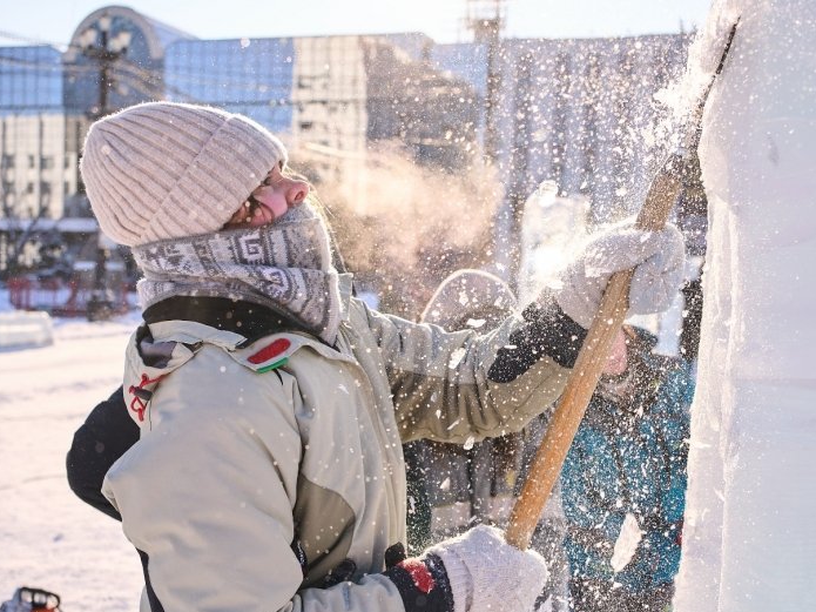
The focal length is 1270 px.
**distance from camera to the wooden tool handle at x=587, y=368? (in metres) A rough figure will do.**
1.4 metres.

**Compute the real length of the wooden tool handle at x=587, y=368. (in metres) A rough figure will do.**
0.5 metres.

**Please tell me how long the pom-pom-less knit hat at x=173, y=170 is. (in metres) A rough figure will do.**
0.2 metres.

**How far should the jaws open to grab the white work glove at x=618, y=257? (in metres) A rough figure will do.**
0.1 metres.

